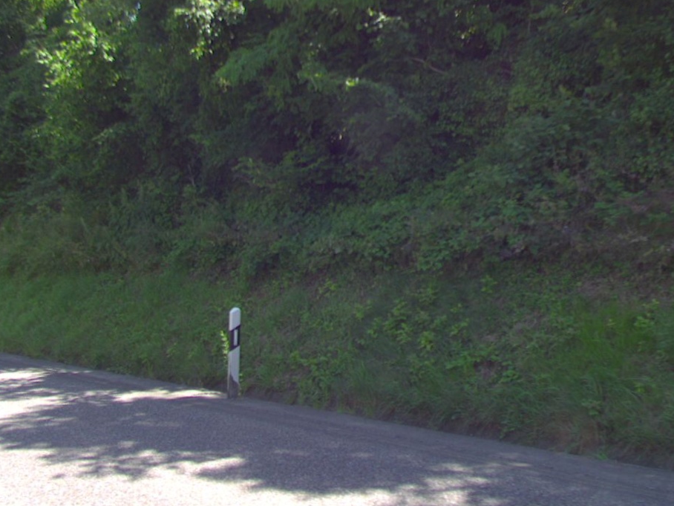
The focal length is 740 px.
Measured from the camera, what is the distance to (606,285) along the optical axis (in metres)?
7.51

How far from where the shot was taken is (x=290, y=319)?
10.1m

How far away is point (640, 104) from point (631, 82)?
717 mm

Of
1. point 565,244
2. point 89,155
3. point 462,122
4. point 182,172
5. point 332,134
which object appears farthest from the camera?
point 89,155

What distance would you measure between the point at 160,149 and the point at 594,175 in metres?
9.43

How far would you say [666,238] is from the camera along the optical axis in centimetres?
727

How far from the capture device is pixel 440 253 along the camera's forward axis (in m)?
8.73

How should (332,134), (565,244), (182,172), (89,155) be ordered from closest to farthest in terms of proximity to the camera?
(565,244) < (332,134) < (182,172) < (89,155)

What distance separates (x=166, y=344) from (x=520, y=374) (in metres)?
5.98

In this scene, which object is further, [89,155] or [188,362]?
[89,155]

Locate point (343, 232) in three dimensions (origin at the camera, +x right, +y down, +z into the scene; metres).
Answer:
(0.08, -0.27, 10.31)

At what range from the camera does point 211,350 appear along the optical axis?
1041 centimetres

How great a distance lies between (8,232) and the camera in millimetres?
19737

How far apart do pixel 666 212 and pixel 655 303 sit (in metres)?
1.05

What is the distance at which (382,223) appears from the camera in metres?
9.93

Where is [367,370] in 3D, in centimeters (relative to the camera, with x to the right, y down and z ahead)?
(34, 128, 830)

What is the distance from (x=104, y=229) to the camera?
50.0 ft

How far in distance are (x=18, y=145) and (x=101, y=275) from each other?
8.06 meters

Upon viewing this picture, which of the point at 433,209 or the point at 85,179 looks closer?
the point at 433,209

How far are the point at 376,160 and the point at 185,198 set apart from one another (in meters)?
5.01

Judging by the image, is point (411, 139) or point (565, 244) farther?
point (411, 139)

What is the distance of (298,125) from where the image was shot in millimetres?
13758

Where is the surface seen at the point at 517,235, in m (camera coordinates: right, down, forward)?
(1.97, -0.19, 8.17)
